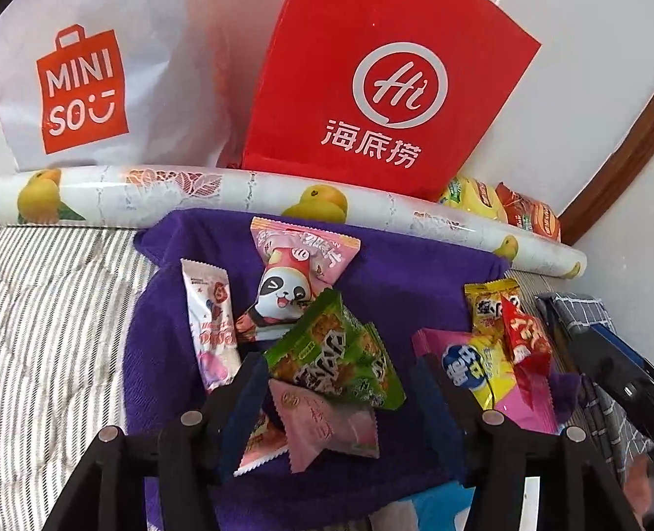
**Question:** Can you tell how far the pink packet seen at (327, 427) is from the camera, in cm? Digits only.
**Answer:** 14.6

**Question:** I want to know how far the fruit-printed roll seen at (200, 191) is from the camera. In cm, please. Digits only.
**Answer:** 20.7

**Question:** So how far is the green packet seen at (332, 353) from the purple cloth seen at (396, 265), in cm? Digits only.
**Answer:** 14.4

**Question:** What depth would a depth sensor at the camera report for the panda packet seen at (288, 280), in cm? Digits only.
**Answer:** 17.6

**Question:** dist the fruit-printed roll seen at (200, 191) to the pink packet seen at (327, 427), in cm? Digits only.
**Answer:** 18.1

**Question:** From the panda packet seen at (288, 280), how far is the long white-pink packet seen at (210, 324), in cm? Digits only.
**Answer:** 5.3

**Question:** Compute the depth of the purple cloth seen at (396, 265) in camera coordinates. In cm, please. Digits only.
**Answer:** 28.2

